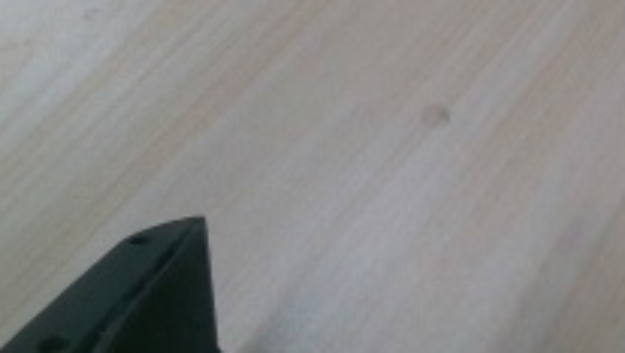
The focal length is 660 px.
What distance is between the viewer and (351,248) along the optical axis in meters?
0.129

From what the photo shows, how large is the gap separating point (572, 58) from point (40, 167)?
0.394ft

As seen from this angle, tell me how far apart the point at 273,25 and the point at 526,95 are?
0.062m

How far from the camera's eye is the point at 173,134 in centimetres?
14.6

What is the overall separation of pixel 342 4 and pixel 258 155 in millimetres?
47

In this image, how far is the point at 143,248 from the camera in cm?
8.6

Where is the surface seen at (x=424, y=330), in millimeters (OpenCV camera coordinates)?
(21, 29, 120)

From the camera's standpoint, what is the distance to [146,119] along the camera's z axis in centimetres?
14.8

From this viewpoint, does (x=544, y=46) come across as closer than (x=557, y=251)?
No

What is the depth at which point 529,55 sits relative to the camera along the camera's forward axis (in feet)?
0.497

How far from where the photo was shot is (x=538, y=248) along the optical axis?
0.126 meters

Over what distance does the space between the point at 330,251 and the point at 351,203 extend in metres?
0.012

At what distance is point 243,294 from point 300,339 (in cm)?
1.4

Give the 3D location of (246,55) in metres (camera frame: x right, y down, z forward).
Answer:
(-0.015, -0.028, 0.156)

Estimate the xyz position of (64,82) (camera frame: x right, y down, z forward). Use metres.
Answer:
(-0.054, -0.021, 0.155)

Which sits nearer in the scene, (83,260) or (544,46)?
(83,260)

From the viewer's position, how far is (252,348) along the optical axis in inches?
4.74

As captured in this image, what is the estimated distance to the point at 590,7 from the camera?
0.519 feet

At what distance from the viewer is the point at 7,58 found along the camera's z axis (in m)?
0.159

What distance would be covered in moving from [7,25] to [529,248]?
5.11 inches

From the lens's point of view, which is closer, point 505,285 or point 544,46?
point 505,285
